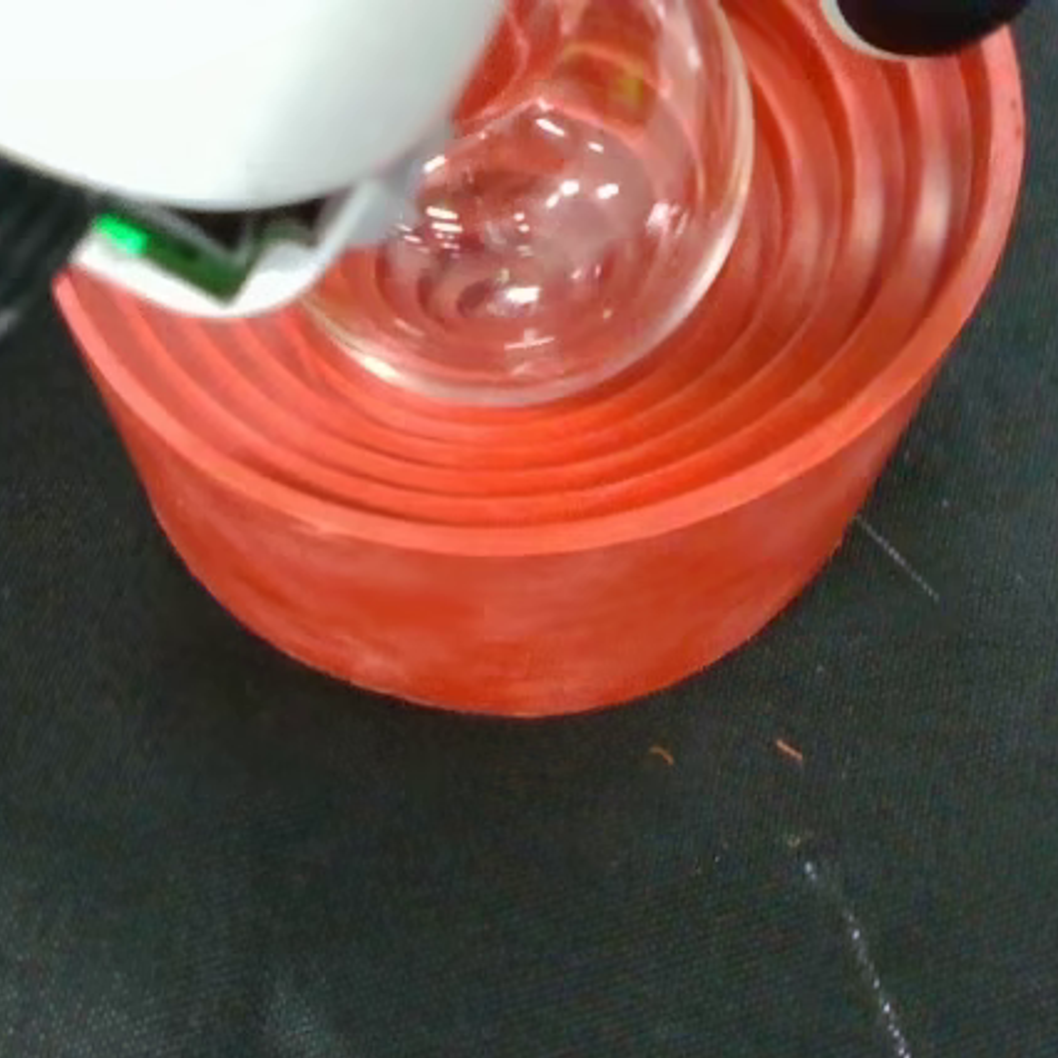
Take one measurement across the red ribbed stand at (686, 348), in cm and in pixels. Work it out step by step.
True size ~ 8.9 cm
Endpoints: (186, 558), (1011, 213)
Size in pixels = sqrt((1011 - 186)**2 + (558 - 213)**2) = 894 px
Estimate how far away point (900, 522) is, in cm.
17.8
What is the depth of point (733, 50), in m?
0.148
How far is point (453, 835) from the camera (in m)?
0.169
